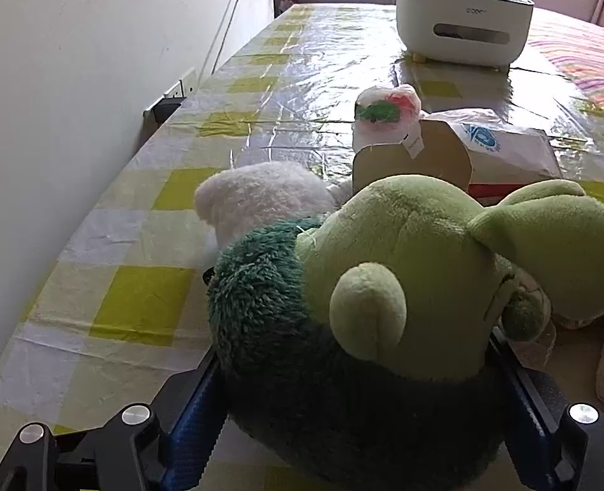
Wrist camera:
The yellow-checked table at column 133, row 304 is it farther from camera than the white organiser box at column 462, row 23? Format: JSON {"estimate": false}
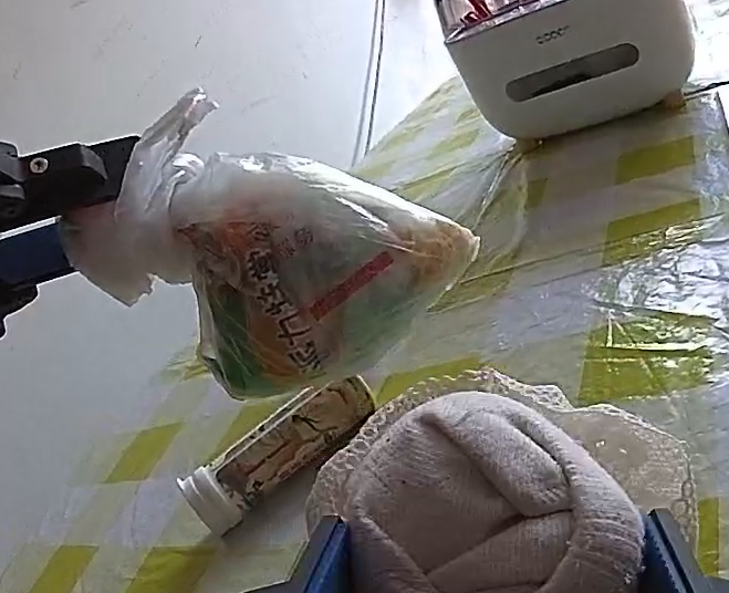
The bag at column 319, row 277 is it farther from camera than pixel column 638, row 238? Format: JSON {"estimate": false}
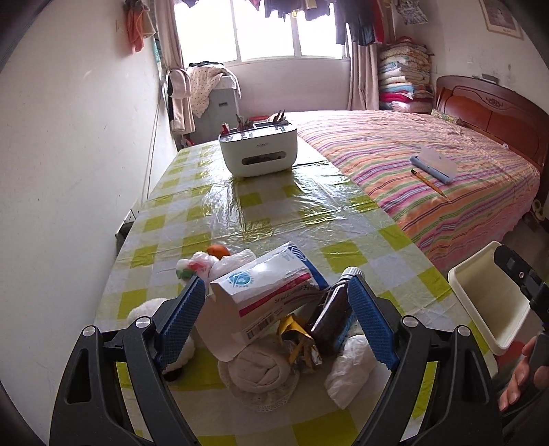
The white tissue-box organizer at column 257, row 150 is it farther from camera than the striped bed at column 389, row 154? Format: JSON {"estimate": false}
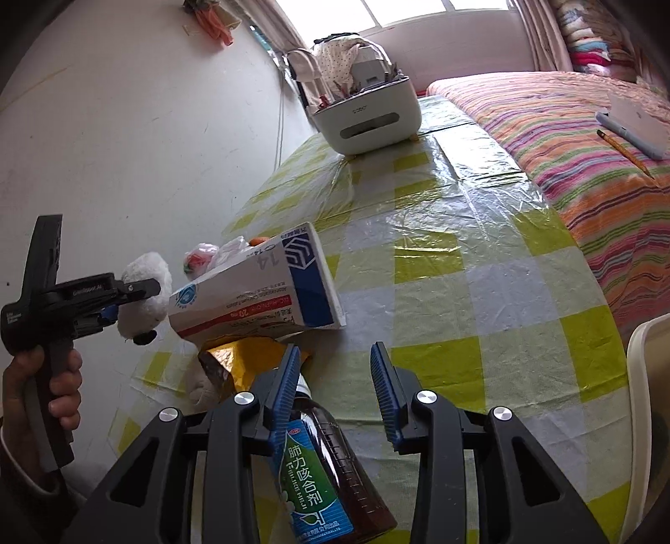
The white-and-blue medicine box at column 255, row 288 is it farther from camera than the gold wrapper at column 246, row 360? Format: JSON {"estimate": true}
